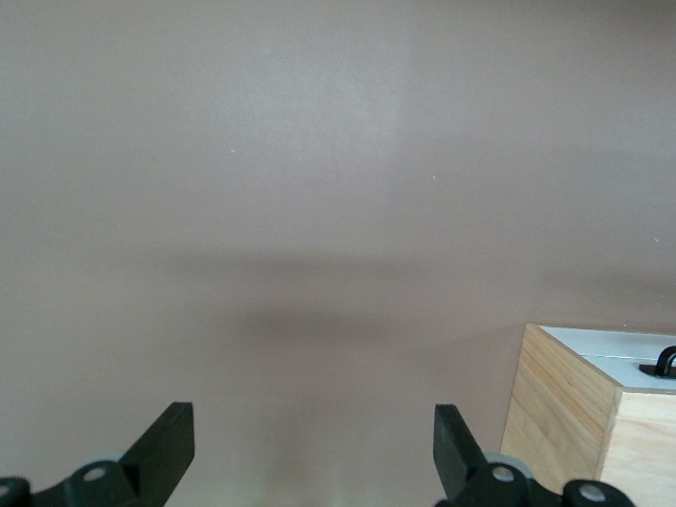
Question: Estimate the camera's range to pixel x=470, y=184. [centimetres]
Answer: approx. 57.4cm

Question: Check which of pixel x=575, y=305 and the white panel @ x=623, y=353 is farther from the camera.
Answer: pixel x=575, y=305

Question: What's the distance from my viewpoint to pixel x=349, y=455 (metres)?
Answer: approx. 0.651m

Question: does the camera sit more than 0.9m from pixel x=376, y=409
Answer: no

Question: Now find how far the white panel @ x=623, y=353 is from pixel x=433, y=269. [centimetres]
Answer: approx. 26.7cm

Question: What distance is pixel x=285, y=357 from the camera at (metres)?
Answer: approx. 0.609m

